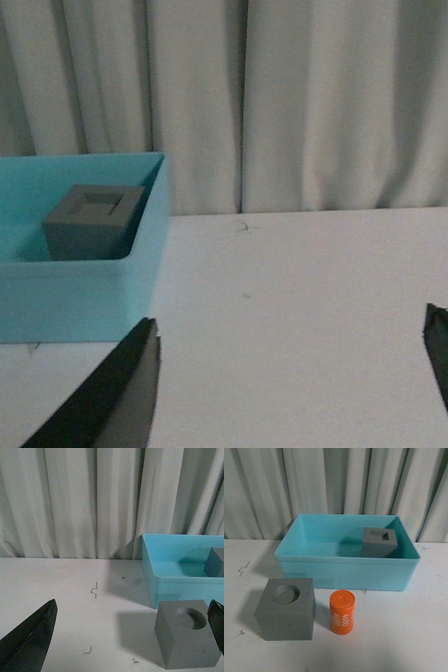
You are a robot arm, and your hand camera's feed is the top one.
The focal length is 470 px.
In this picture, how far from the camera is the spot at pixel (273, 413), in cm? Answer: 38.8 cm
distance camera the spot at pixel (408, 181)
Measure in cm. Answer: 63.5 cm
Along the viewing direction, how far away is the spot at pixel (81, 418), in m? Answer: 0.070 m
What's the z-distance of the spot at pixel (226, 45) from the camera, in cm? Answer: 53.3 cm
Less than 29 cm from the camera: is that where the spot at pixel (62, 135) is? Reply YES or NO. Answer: NO
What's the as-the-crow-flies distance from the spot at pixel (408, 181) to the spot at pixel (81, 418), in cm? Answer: 63.4 cm
